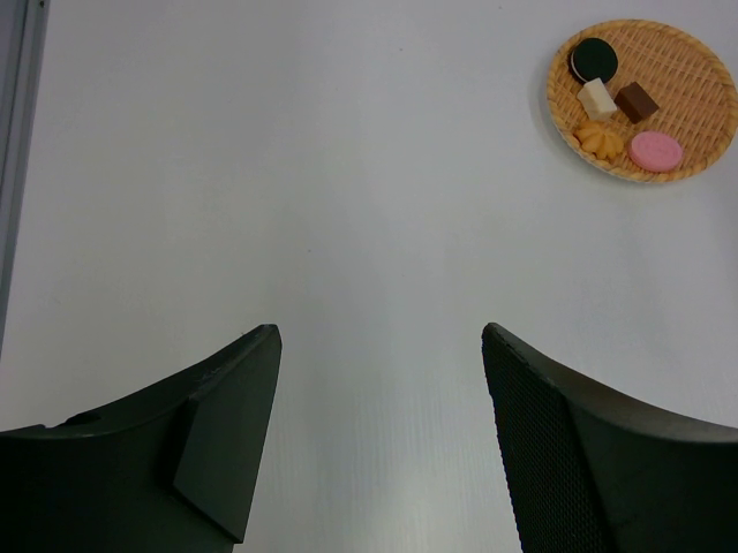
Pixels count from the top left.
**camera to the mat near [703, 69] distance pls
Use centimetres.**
That's 42.9 centimetres.

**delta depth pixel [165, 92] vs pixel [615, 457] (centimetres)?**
Approximately 38.2 centimetres.

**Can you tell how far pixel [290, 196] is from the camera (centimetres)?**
Estimated at 41.5 centimetres.

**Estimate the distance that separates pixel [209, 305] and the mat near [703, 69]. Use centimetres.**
~51.4 centimetres

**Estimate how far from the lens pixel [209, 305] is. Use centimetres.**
I'd estimate 38.9 centimetres.

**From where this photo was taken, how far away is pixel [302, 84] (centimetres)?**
Depth: 44.7 centimetres.

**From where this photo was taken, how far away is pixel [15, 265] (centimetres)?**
I'd estimate 40.1 centimetres.

